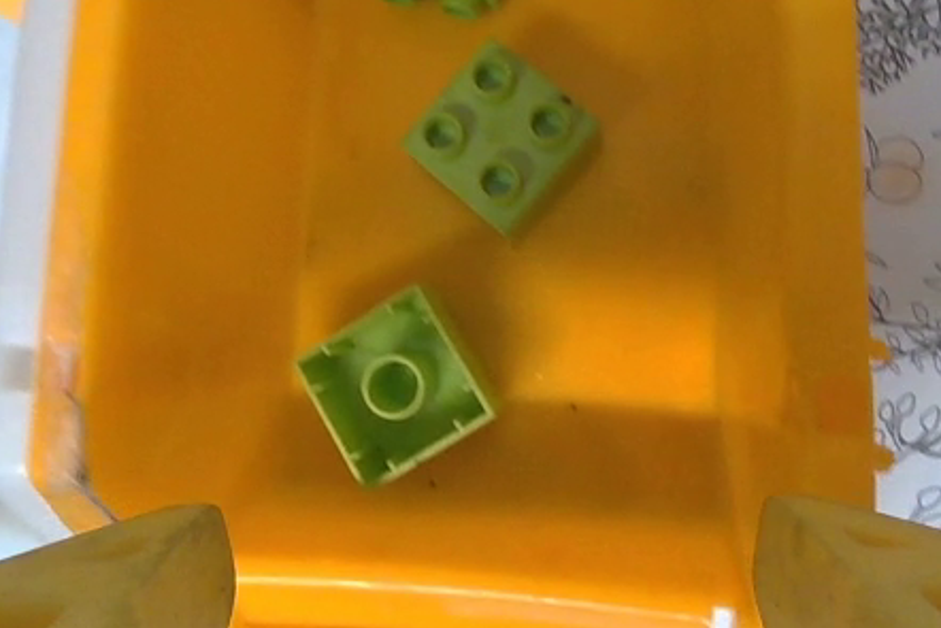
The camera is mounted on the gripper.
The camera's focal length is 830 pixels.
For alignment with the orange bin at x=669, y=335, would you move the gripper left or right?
right

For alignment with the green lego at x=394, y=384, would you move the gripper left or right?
left

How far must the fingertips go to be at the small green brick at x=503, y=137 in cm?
9.9

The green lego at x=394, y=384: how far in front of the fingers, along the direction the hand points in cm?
7.4

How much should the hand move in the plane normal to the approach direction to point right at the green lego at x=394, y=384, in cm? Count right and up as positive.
(-1.9, -3.3)

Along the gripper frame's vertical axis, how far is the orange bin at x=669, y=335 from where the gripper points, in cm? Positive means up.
-2.9

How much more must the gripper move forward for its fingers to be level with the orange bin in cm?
8.8

